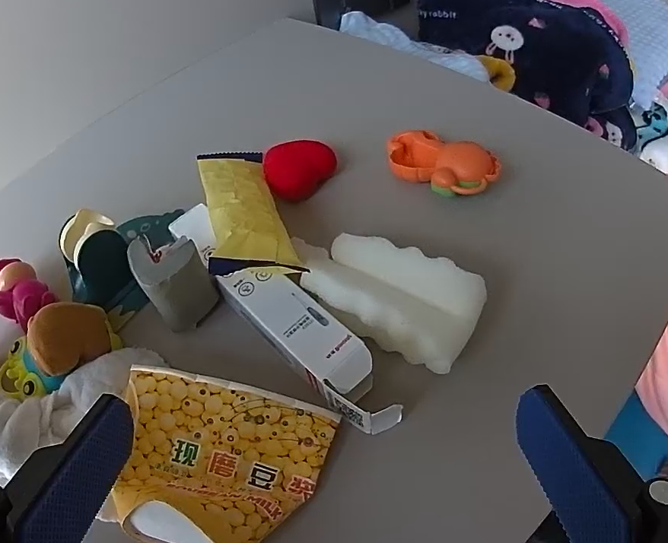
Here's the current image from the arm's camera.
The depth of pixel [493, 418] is 0.201 metres.
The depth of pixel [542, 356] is 0.215 metres.
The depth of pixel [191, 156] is 0.350 metres.
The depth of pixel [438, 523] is 0.176 metres.
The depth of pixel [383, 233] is 0.275 metres.
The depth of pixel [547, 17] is 0.455 metres.
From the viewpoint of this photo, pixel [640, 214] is 0.257 metres away.
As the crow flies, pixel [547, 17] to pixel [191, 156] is 0.437 metres.
